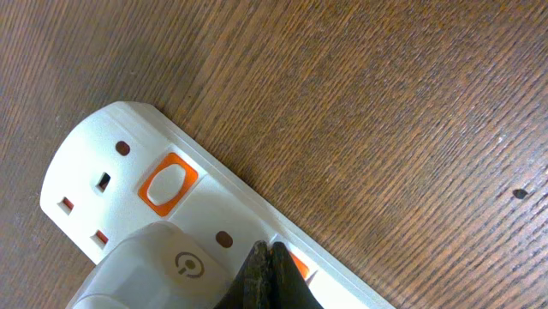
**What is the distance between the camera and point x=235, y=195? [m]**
Approximately 0.105 m

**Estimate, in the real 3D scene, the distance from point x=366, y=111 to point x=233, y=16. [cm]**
Approximately 7.0 cm

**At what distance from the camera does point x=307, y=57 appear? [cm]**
Approximately 11.4 cm

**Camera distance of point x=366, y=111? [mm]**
Approximately 109 mm

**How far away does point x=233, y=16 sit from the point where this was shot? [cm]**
Approximately 12.1 cm

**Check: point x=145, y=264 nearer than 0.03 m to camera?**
Nope

